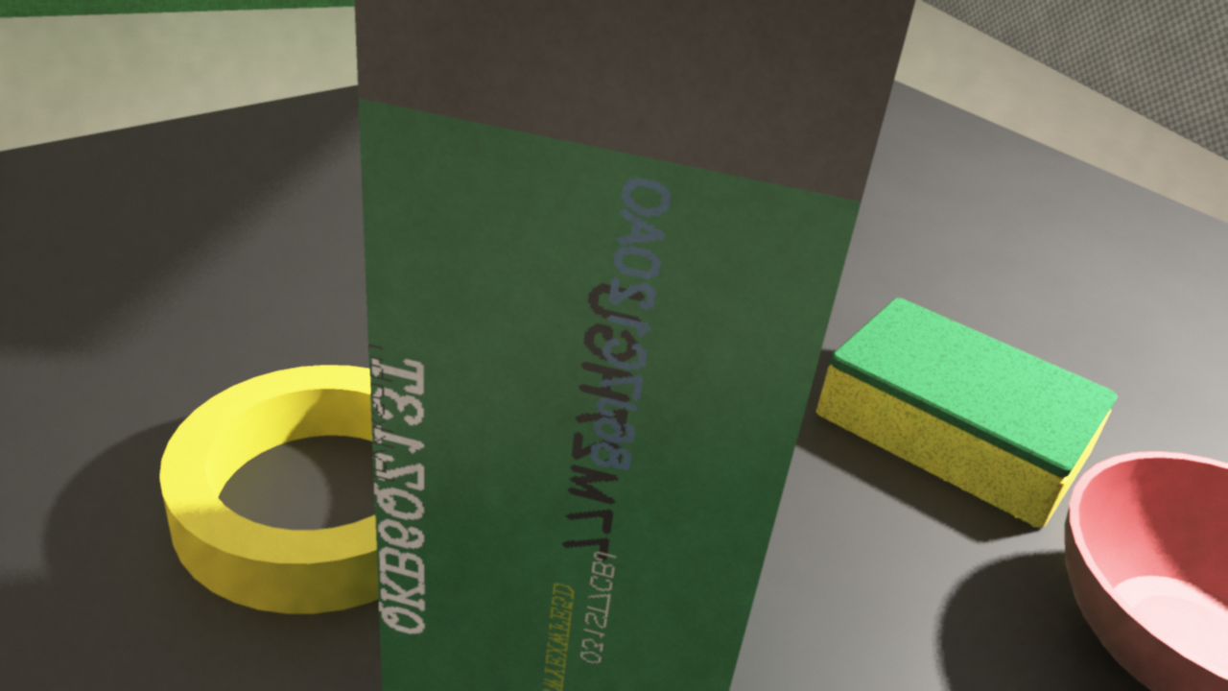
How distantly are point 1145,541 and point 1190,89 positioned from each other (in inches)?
133.68

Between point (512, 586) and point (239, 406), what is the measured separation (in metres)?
0.272

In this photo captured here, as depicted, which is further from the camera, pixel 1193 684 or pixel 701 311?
pixel 1193 684

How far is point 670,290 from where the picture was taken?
0.114 meters

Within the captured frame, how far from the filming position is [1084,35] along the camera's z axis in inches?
140.85

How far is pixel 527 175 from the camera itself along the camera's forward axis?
4.36 inches

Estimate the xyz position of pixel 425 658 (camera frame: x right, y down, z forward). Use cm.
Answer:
(-3.0, 4.9, 16.2)

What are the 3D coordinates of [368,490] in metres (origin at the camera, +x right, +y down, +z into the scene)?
(-0.093, 0.055, 0.393)

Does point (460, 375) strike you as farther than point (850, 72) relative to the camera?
Yes

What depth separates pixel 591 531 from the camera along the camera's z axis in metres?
0.138

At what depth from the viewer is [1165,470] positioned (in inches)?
15.41

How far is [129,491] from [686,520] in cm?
31.2

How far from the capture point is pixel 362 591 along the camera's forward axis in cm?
34.5

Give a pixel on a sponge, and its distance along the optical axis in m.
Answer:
(966, 408), 0.418 m

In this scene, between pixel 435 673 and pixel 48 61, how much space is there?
3216mm

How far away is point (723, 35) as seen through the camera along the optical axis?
0.097m

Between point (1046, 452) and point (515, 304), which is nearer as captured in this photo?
point (515, 304)

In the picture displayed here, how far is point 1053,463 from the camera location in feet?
1.300
